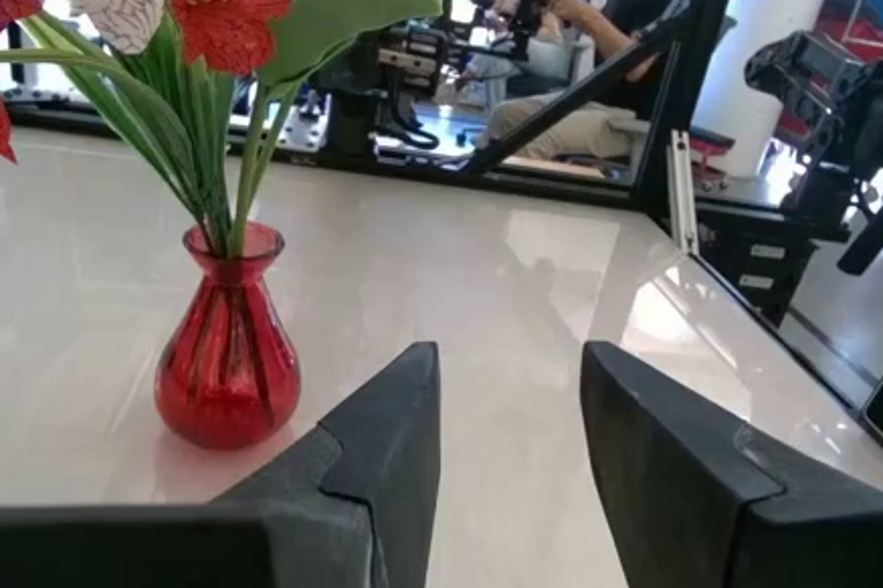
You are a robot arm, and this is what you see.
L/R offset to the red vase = Left 11 cm.
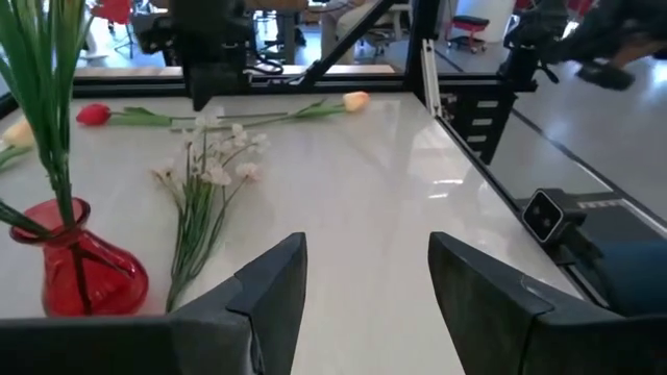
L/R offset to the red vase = Left 18 cm.
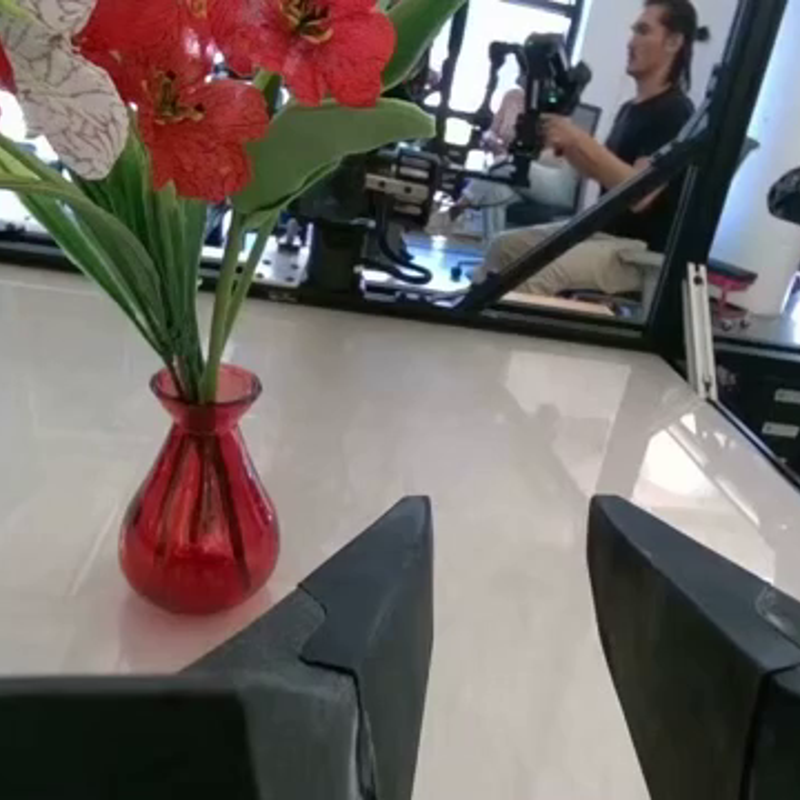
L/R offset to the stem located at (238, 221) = Left 7 cm.
